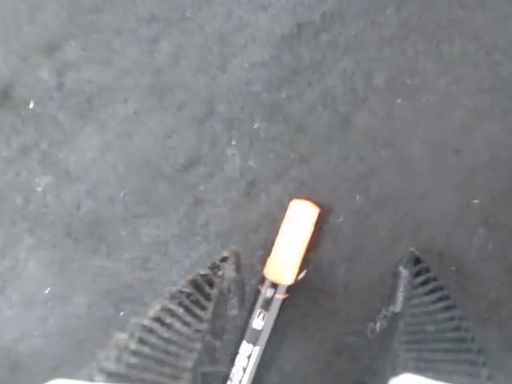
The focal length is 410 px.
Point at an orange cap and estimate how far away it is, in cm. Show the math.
Location: (292, 239)
Endpoints: (276, 282), (308, 200)
Size in pixels = sqrt((308 - 276)^2 + (282 - 200)^2) = 88 px
Actual size ≈ 2.9 cm
Distance from the camera = focal length * actual size / size in pixels = 410 * 2.9 / 88 = 13.5 cm
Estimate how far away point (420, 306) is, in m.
0.10
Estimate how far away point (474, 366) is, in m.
0.09
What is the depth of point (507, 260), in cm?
14.0
